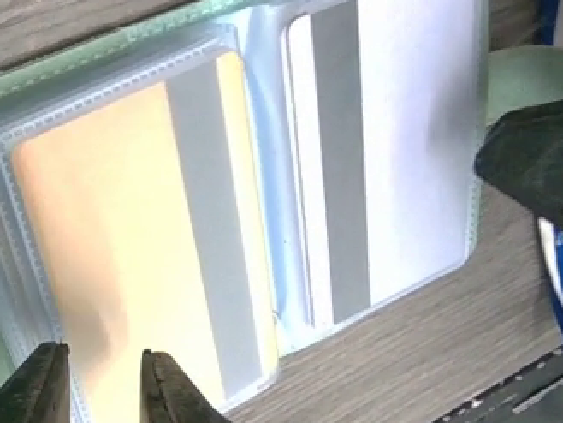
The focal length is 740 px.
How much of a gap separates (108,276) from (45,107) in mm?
39

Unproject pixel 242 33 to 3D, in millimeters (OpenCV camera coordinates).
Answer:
(-9, -37, 162)

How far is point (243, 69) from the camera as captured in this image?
15.5cm

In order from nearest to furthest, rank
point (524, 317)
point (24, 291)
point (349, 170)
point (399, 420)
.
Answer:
point (24, 291), point (349, 170), point (399, 420), point (524, 317)

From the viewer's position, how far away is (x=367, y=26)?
0.179 meters

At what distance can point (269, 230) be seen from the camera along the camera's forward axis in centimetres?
18.5

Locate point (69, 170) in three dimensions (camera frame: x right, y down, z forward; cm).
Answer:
(-4.0, -0.8, 13.6)

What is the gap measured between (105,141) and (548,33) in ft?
0.474

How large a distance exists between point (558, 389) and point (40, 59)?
26.2cm

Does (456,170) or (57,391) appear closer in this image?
(57,391)

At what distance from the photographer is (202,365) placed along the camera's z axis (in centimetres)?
17.6

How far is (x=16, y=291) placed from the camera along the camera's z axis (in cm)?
14.1

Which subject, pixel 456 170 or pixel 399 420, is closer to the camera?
pixel 456 170

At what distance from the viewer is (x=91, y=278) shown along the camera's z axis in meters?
0.148

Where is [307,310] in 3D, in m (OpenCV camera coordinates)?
(0.006, 0.026, 0.201)

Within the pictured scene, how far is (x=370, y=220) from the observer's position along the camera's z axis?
204mm

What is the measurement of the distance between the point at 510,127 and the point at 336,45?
47mm

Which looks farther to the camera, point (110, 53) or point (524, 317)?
point (524, 317)

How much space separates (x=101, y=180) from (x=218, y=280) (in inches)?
1.62

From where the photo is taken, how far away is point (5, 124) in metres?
0.126

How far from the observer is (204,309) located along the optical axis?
6.71 inches

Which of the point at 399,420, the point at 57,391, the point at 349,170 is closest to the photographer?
the point at 57,391

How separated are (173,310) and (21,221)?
0.045 meters
